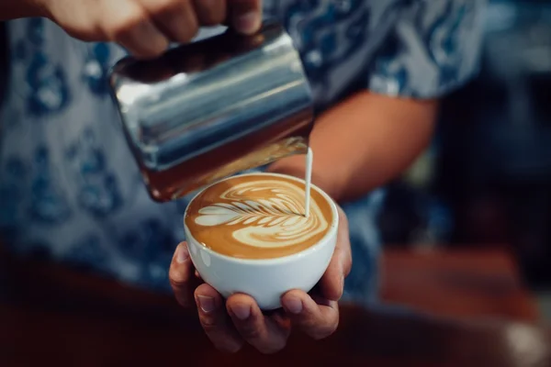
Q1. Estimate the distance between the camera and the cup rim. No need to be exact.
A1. Its depth is about 54 centimeters.

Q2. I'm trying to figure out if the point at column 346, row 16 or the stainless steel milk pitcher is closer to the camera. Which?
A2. The nearer one is the stainless steel milk pitcher.

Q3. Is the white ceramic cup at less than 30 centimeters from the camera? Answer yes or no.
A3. no

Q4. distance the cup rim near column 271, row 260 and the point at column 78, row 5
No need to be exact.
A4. Estimated: 20 centimeters.

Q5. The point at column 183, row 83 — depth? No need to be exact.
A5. Roughly 50 centimeters.

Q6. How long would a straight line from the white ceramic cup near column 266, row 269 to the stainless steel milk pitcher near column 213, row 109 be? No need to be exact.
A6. Roughly 11 centimeters.

